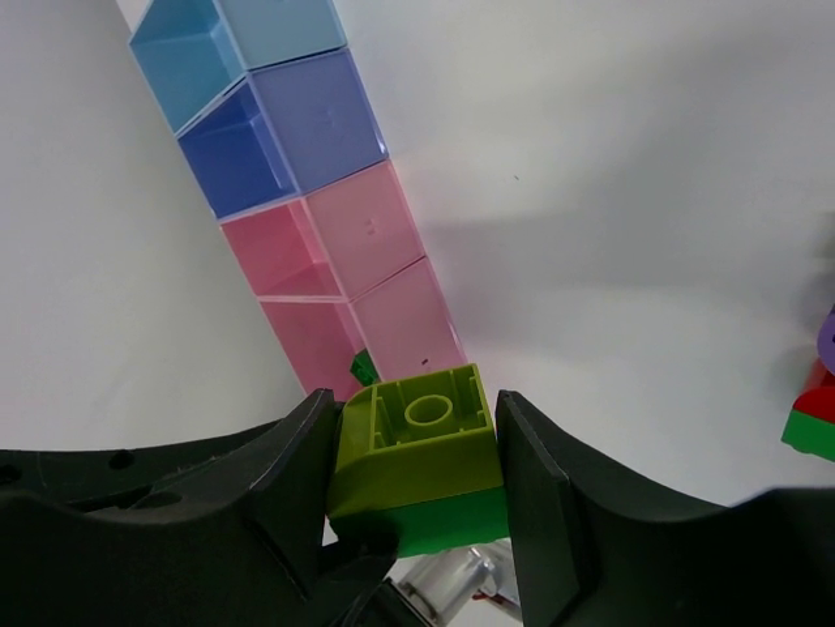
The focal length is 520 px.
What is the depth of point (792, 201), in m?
0.200
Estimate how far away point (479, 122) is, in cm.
28.7
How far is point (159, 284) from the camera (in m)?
0.672
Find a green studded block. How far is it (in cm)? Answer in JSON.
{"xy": [419, 470], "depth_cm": 12.6}
